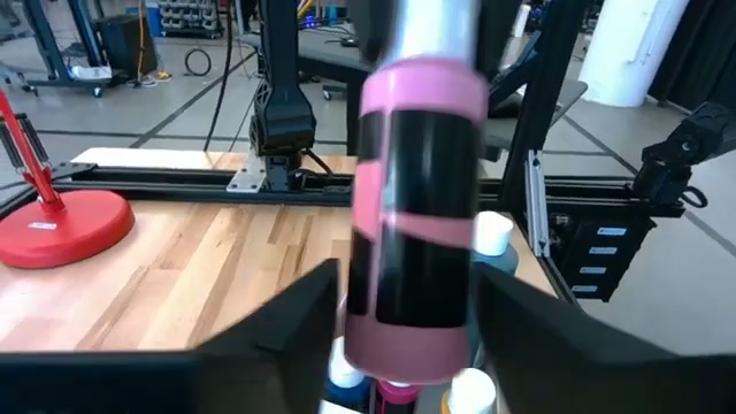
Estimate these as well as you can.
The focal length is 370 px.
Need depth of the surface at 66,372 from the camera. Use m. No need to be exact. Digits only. 0.04
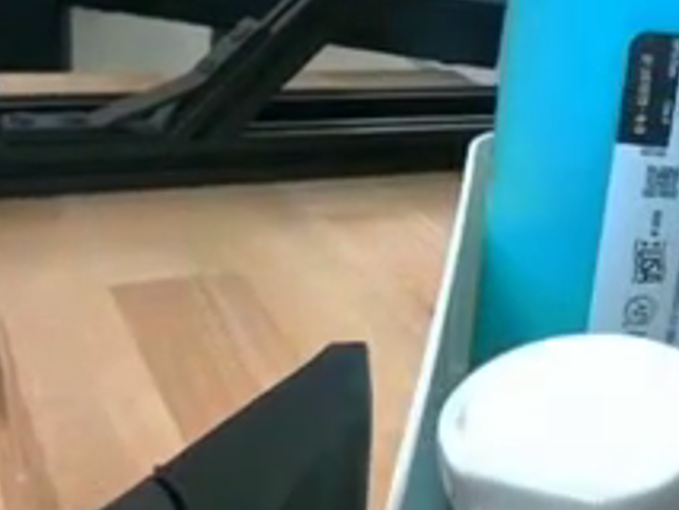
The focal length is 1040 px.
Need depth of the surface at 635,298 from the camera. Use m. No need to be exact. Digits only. 0.18
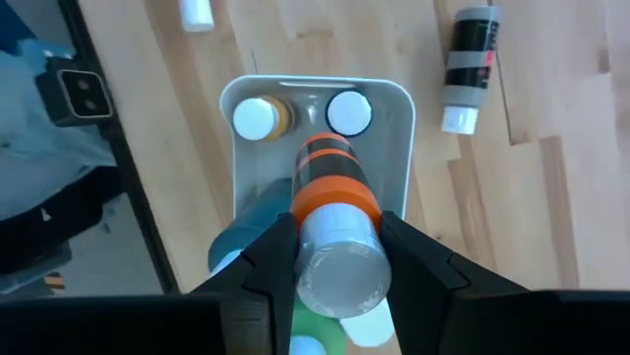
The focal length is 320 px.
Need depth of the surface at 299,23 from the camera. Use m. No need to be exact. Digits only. 0.29
